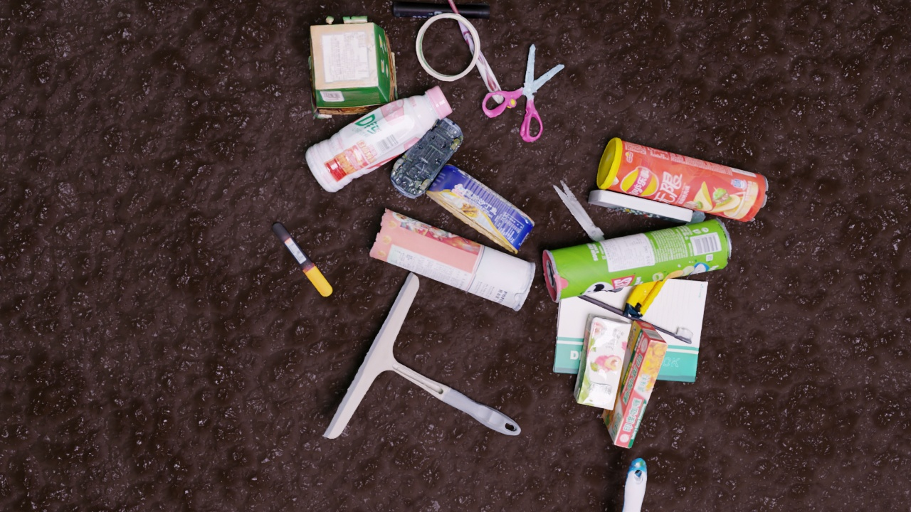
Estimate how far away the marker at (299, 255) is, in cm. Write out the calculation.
Edge pixels: (276, 222), (329, 296)
True size across the line of sight ≈ 12.6 cm
Size in the image = sqrt((329 - 276)^2 + (296 - 222)^2) = 91 px
Focal length ≈ 650 px
Distance = focal length * true size / size in the image = 650 * 12.6 / 91 = 90.0 cm
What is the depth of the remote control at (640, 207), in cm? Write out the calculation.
Edge pixels: (589, 195), (692, 217)
True size across the line of sight ≈ 14.5 cm
Size in the image = sqrt((692 - 589)^2 + (217 - 195)^2) = 105 px
Distance = focal length * true size / size in the image = 650 * 14.5 / 105 = 89.8 cm
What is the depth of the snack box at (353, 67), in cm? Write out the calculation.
Edge pixels: (352, 16), (352, 114)
True size across the line of sight ≈ 12.7 cm
Size in the image = 114 - 16 = 98 px
Distance = focal length * true size / size in the image = 650 * 12.7 / 98 = 84.2 cm
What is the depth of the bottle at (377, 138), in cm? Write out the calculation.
Edge pixels: (312, 174), (446, 99)
True size across the line of sight ≈ 20.2 cm
Size in the image = sqrt((446 - 312)^2 + (174 - 99)^2) = 154 px
Distance = focal length * true size / size in the image = 650 * 20.2 / 154 = 85.3 cm
